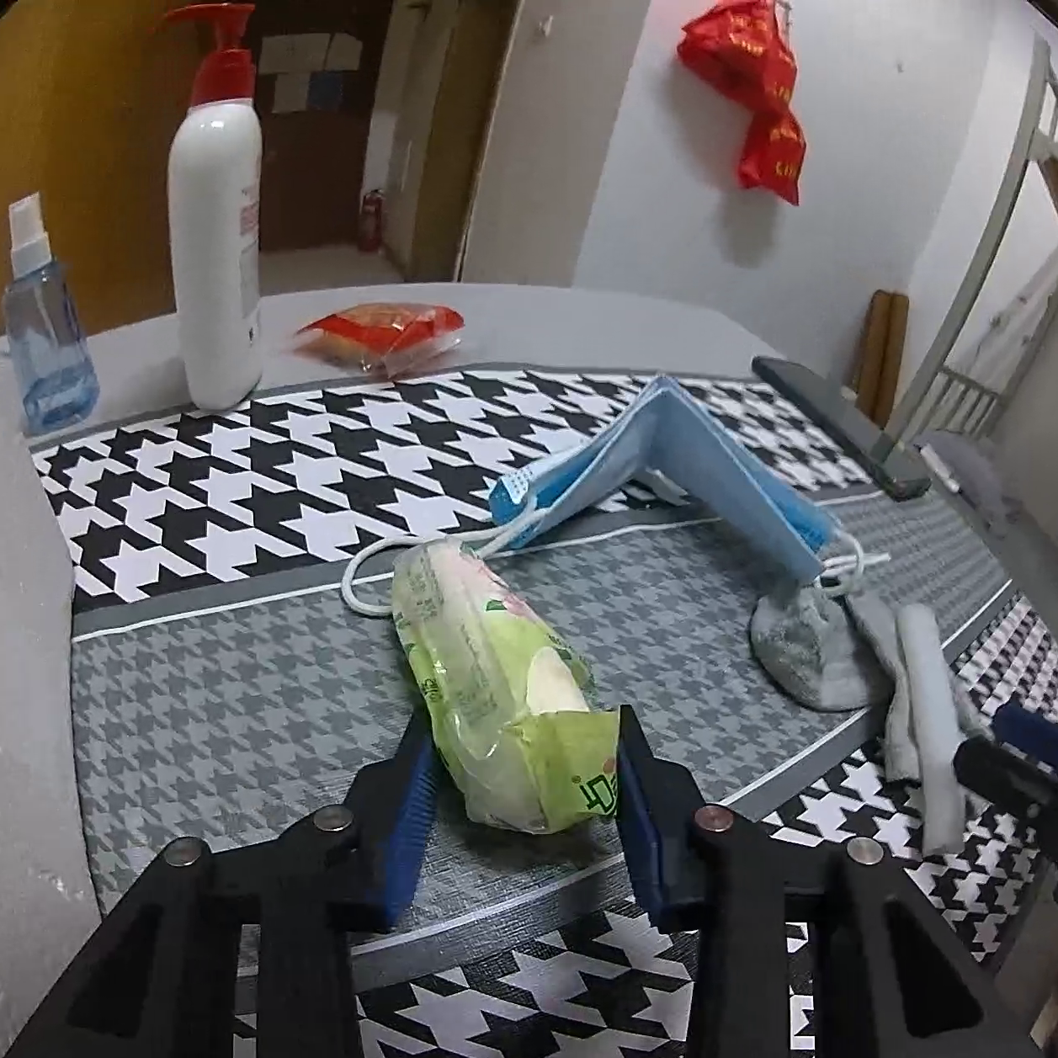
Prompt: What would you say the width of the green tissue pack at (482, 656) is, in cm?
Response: about 3.6 centimeters

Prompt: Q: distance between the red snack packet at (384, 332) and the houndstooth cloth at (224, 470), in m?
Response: about 0.110 meters

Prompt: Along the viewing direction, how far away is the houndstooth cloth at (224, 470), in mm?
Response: about 182 millimeters

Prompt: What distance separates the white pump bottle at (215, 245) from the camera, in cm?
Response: about 14.7 centimeters

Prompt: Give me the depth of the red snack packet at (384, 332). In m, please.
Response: about 0.235 meters

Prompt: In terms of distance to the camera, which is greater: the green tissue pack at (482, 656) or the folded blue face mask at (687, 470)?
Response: the folded blue face mask

